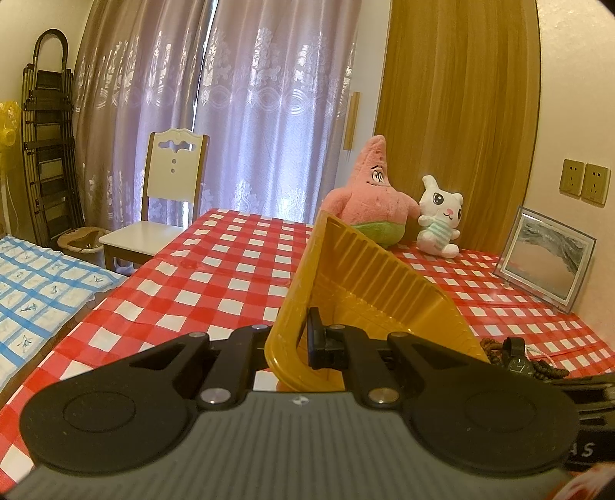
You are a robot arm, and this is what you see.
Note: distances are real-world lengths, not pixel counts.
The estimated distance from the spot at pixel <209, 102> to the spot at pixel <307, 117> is 54 cm.
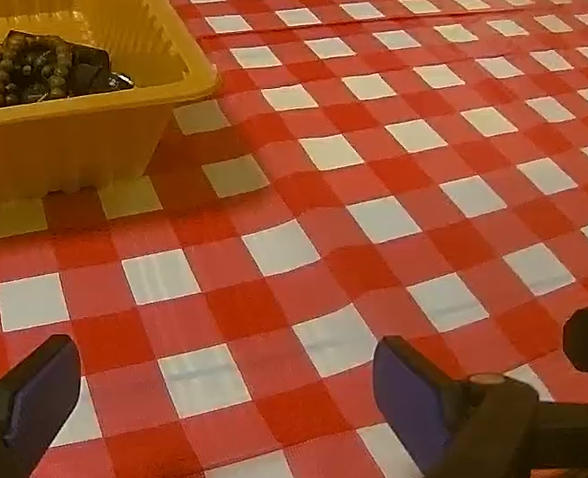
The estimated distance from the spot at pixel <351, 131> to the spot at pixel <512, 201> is 10 cm.
